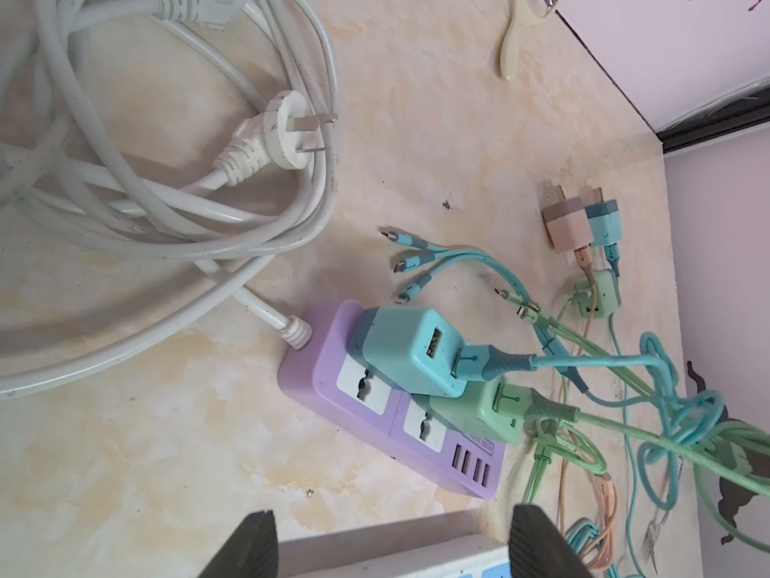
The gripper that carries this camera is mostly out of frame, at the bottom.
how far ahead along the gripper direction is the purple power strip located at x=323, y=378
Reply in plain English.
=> Along the tool axis, the purple power strip located at x=323, y=378 sits beyond the tool tip by 10.6 cm.
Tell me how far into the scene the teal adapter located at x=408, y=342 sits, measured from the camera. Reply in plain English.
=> In this image, the depth of the teal adapter located at x=408, y=342 is roughly 18.9 cm.
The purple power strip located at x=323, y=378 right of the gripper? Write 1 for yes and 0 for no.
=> 0
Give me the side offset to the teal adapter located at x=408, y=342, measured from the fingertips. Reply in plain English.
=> The lateral shift required before the jaws line up with the teal adapter located at x=408, y=342 is 0.9 cm right.
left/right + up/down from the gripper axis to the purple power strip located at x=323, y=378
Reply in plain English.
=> Aligning the claw with the purple power strip located at x=323, y=378 in the end effector's frame takes 2.9 cm left and 4.4 cm down.
